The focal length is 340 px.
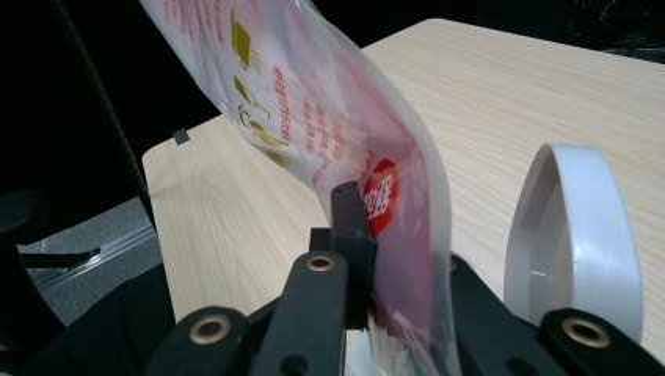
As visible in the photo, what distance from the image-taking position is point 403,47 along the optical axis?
1.953ft

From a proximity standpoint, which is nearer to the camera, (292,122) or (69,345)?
(292,122)

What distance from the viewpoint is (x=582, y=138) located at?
343 mm

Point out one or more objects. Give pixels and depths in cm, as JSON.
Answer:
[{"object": "plastic bag", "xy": [345, 148], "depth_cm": 13.5}, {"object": "lid", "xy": [576, 235], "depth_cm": 7.6}]

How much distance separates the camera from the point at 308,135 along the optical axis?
6.28 inches

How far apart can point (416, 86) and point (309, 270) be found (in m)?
0.465

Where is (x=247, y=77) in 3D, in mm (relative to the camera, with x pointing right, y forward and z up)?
(-41, 162, 53)

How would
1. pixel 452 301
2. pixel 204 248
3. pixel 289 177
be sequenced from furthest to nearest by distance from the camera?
pixel 289 177, pixel 204 248, pixel 452 301

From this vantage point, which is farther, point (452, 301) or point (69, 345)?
point (69, 345)

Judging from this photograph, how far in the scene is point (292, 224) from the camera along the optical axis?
0.347 metres

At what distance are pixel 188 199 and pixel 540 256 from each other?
0.383 m

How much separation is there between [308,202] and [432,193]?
1.006 feet

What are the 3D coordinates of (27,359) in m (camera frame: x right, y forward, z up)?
(-0.334, 0.373, -0.189)

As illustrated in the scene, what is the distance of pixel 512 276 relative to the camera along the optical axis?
144 millimetres

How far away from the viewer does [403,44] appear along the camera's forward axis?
606 millimetres

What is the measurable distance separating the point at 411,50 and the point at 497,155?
0.308 metres

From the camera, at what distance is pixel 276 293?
29.2 cm

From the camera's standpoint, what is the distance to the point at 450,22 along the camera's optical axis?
24.85 inches
